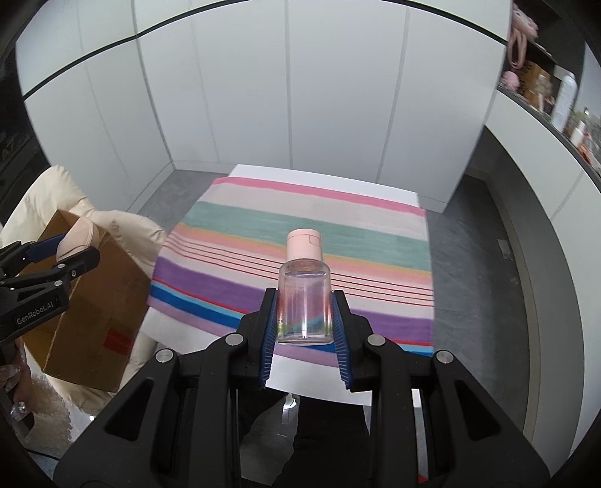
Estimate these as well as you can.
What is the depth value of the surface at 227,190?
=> 0.604m.
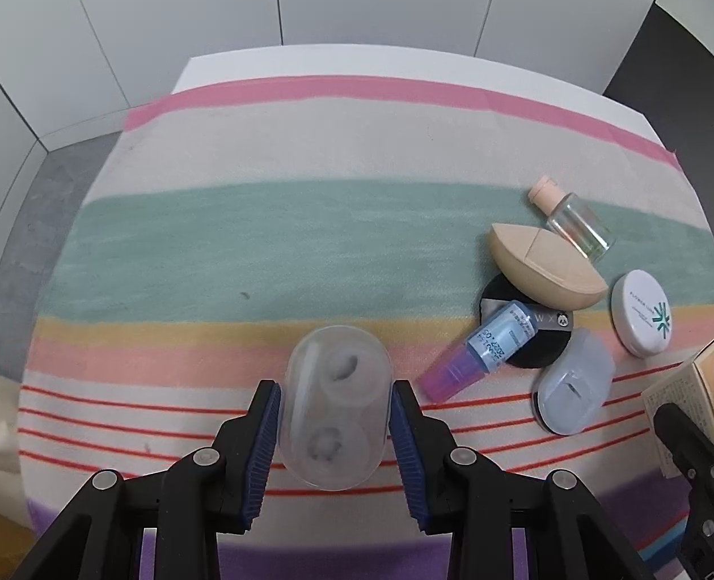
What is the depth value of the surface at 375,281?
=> 0.174m.
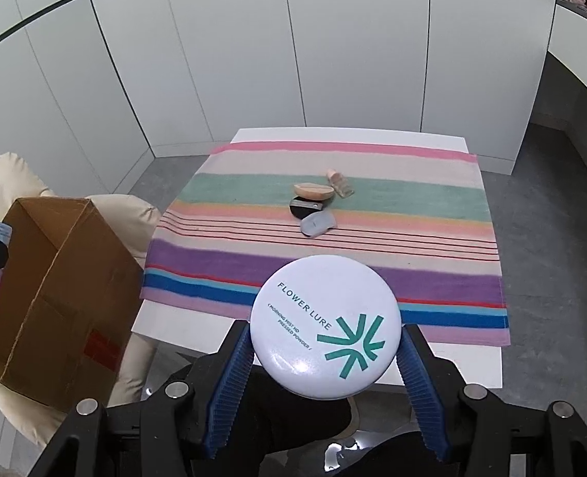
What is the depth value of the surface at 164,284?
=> 0.492m.
